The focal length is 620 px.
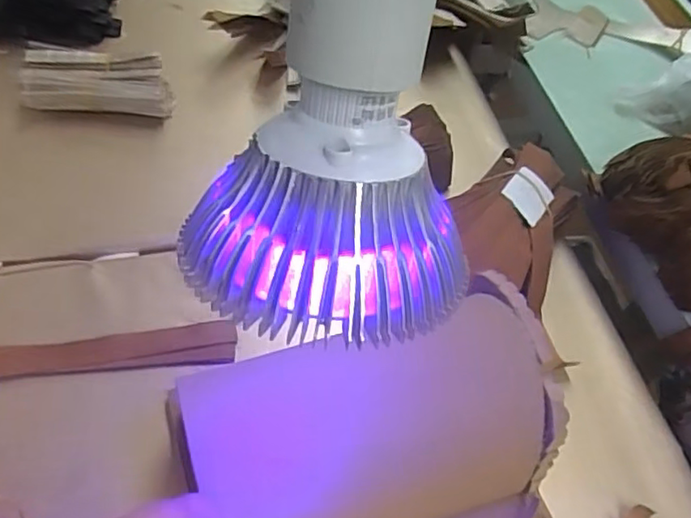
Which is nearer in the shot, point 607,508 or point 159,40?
point 607,508

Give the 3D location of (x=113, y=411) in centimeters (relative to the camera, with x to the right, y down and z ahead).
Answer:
(-15.4, 10.2, 41.7)

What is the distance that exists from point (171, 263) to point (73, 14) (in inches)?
12.13

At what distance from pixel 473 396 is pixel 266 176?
21.0 centimetres

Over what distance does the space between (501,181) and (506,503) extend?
9.23 inches

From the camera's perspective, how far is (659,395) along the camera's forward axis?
1.493 feet

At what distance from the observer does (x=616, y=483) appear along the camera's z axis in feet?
1.343

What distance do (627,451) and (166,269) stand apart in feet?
1.191

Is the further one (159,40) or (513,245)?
(159,40)

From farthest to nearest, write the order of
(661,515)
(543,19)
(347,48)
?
1. (543,19)
2. (661,515)
3. (347,48)

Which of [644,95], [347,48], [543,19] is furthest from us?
[543,19]

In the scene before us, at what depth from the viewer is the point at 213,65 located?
0.623 metres

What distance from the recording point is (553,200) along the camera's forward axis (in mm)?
484

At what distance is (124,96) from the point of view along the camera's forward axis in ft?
1.823

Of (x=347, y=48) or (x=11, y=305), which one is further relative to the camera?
(x=11, y=305)

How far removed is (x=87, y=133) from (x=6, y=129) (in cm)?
6.5

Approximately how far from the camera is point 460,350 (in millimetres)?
334

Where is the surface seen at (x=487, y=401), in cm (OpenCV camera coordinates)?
(7.7, 7.8, 33.2)

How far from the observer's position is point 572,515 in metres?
0.396

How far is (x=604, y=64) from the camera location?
2.085 feet

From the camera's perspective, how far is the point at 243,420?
1.040 feet

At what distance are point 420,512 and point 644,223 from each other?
0.279 meters

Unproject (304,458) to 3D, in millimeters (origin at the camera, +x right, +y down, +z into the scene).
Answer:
(-21, 103, 319)
